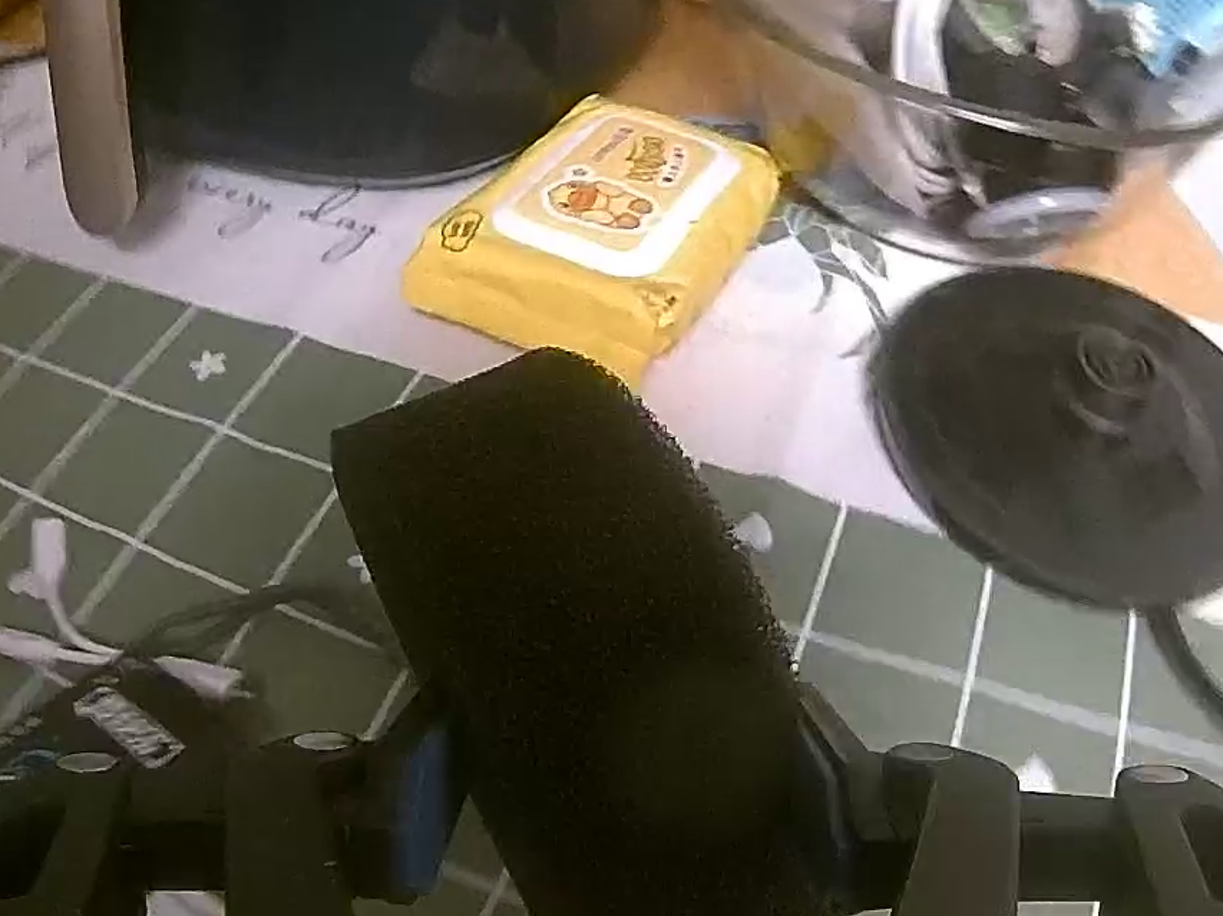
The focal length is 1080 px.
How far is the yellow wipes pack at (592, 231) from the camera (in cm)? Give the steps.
Real size ~ 9.2 cm
Endpoints: (475, 192), (730, 278)
Size in the image = sqrt((730 - 475)**2 + (278 - 192)**2) = 269 px
Distance from the camera = focal length * real size / size in the image = 1080 * 9.2 / 269 = 36.9 cm
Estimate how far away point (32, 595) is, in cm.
28.4
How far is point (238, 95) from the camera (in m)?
0.383
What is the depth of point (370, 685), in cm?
27.4
